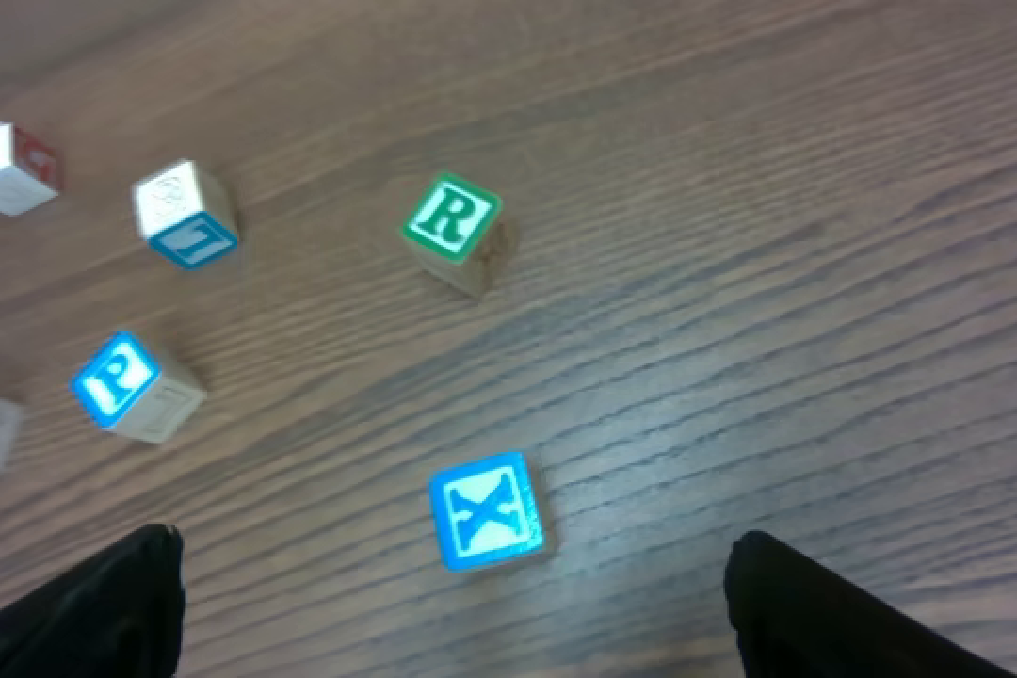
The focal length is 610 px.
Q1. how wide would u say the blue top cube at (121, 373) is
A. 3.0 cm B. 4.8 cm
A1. A

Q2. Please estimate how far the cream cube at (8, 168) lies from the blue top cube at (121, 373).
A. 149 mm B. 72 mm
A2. A

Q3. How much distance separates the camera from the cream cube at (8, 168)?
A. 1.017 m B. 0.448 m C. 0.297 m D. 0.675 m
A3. C

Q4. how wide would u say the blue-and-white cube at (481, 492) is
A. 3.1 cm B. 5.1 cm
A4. A

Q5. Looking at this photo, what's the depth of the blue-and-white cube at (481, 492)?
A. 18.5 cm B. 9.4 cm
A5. A

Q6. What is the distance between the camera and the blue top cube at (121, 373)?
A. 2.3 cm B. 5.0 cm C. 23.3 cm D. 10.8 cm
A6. C

